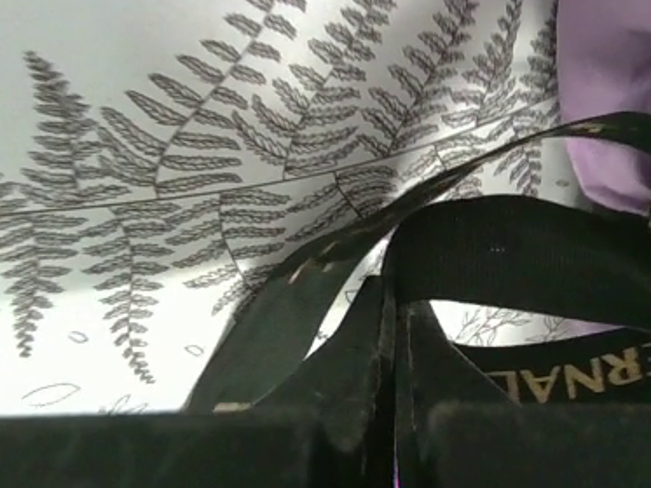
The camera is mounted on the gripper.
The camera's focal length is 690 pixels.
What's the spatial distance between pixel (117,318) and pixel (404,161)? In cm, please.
6.8cm
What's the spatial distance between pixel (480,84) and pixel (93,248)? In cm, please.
8.7cm
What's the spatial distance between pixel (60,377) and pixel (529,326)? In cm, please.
13.6cm
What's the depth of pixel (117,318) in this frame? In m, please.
0.143m
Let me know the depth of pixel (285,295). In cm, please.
15.3cm
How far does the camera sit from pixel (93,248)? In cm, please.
13.1cm
